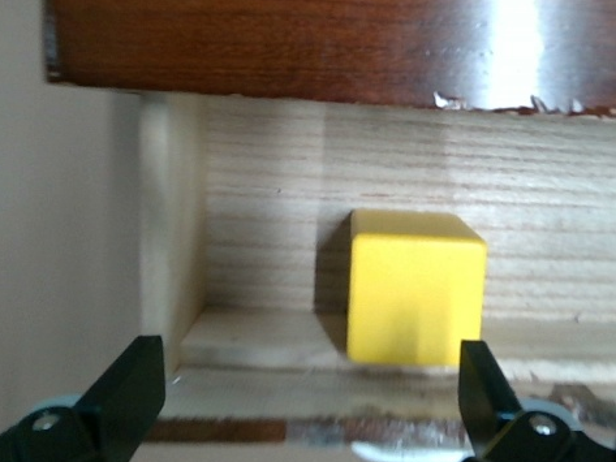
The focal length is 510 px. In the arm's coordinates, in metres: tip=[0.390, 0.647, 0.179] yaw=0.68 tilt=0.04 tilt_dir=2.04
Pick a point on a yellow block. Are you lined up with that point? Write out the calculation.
Yellow block: at (417, 276)
Going straight down, the gripper lands at: (323, 287)
Gap right in the picture ≈ 0.036 m
Gap up in the picture ≈ 0.019 m
Picture right, in the arm's axes = (cos(yaw), sin(yaw)) = (cos(0.68), sin(0.68)) = (0.778, 0.629)
Picture up, in the arm's axes = (-sin(yaw), cos(yaw)) = (-0.629, 0.778)
Move = gap right * picture right + gap up * picture up = 0.036 * (0.778, 0.629) + 0.019 * (-0.629, 0.778) = (0.016, 0.037) m
New position = tip + move = (0.390, 0.647) + (0.016, 0.037) = (0.406, 0.684) m
Distance to move = sqrt(0.016^2 + 0.037^2) = 0.040 m
Lined up (within 0.02 m)? 0.040 >= 0.02, so no
